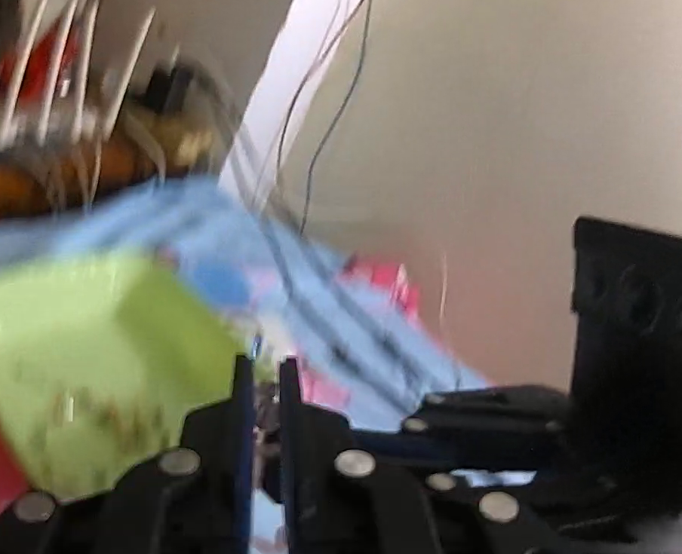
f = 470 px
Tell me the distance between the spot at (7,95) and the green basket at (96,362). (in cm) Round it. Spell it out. twenty-nine centimetres
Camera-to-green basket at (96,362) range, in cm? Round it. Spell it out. twenty-nine centimetres
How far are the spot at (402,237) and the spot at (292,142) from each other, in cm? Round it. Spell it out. twenty-two centimetres
